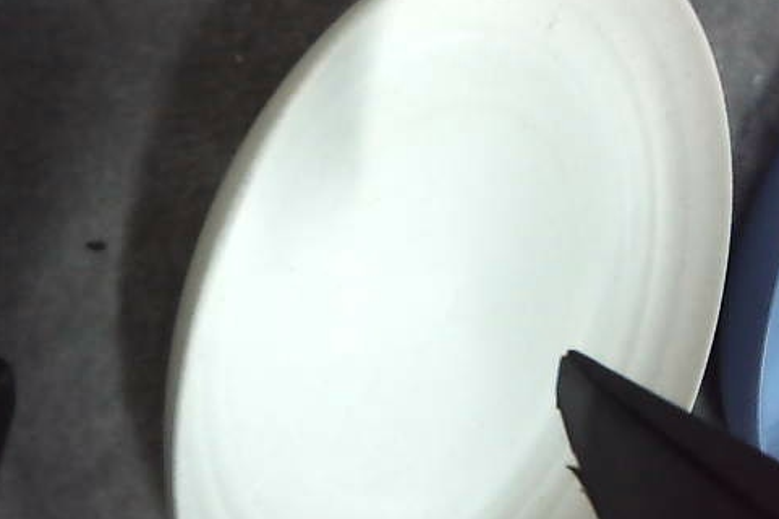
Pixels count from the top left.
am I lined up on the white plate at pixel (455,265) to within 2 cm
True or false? false
